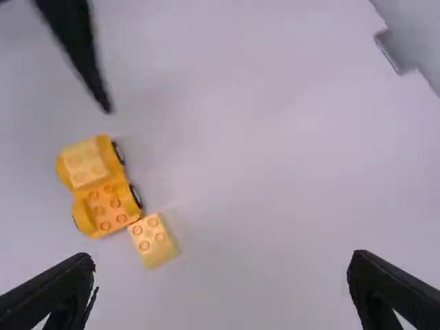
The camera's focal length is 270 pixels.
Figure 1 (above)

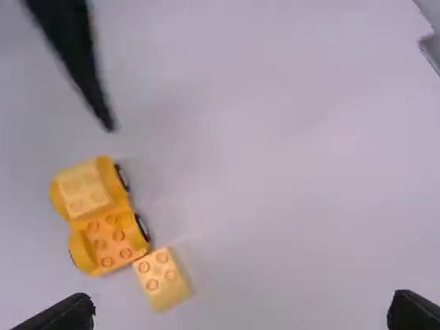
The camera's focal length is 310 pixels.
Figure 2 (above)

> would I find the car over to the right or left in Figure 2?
left
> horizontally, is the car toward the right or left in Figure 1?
left
